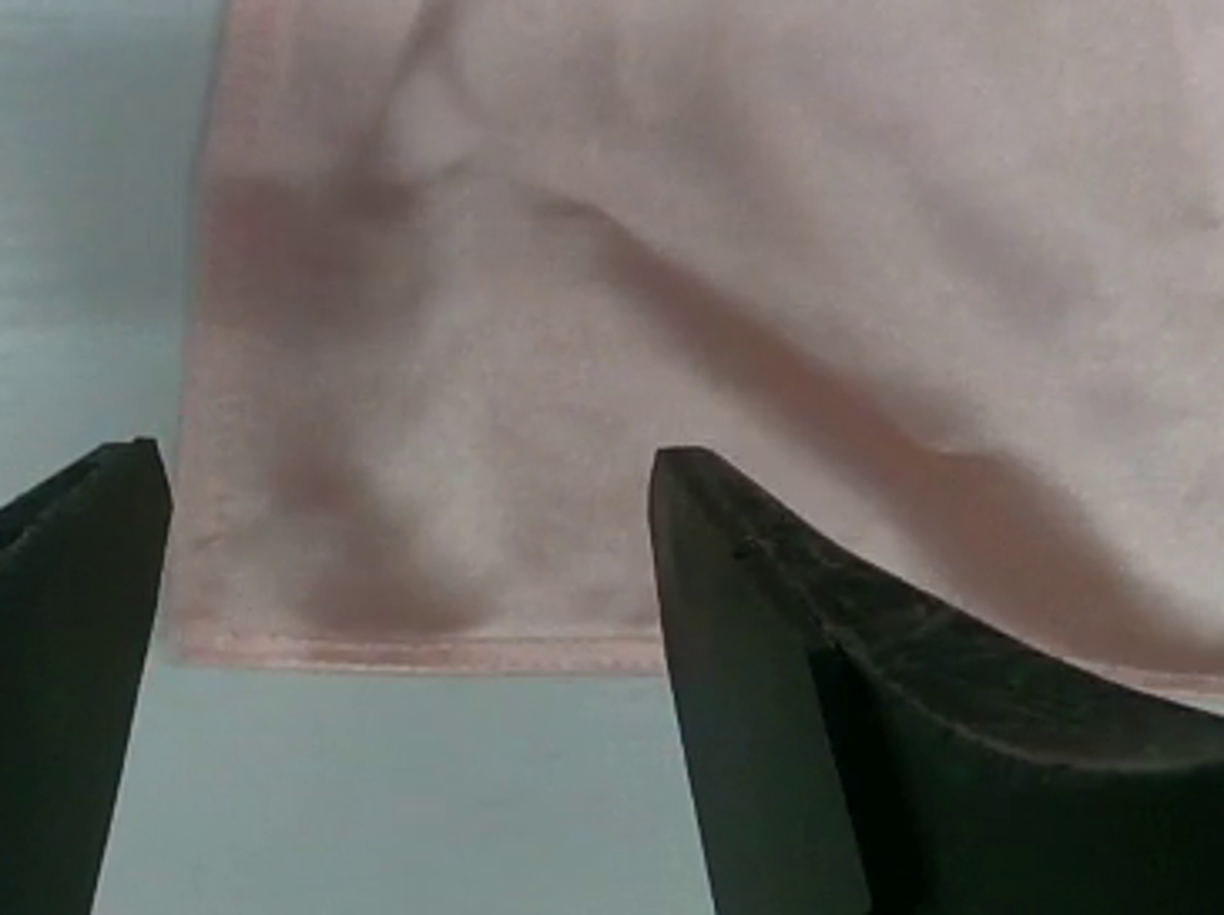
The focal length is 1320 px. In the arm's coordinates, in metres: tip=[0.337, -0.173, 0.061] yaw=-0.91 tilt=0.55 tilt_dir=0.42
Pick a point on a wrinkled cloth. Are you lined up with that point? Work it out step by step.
Wrinkled cloth: pixel (873, 8)
Where the gripper would land: (368, 323)
Error right in the image ~ 0.073 m
Error up in the image ~ 0.045 m
Image right, in the arm's axes = (cos(yaw), sin(yaw)) = (cos(-0.91), sin(-0.91)) = (0.614, -0.790)
Image up, in the arm's axes = (-sin(yaw), cos(yaw)) = (0.790, 0.614)
Move = error right * image right + error up * image up = 0.073 * (0.614, -0.790) + 0.045 * (0.790, 0.614) = (0.080, -0.030) m
Goal = tip + move = (0.337, -0.173) + (0.080, -0.030) = (0.417, -0.203) m
Length of the move = sqrt(0.080**2 + (-0.030)**2) = 0.085 m
Lined up (within 0.02 m)? 0.085 >= 0.02, so no
